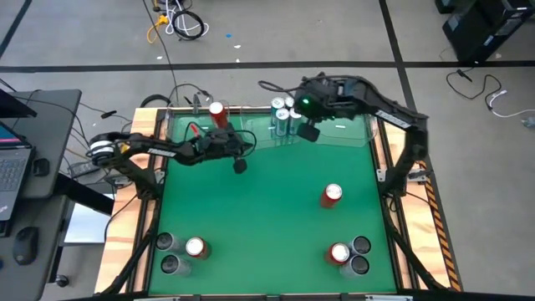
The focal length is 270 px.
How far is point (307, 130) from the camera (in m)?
0.739
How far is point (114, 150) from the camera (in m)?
0.704
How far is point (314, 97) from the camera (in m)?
0.616
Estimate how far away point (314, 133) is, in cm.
74.6
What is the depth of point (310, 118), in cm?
75.1
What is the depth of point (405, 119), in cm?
61.0
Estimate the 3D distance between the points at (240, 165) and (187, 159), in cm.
18.2
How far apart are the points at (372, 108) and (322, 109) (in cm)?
13.0
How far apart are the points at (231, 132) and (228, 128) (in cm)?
6.5
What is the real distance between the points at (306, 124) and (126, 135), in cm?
48.8
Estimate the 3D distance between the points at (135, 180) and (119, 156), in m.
0.203
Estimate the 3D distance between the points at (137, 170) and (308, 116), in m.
0.556
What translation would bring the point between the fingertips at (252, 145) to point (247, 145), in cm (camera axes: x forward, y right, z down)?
-1.8, -1.8, 0.0
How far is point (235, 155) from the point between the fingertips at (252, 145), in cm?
9.6
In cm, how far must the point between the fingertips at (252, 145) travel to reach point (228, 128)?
11.9
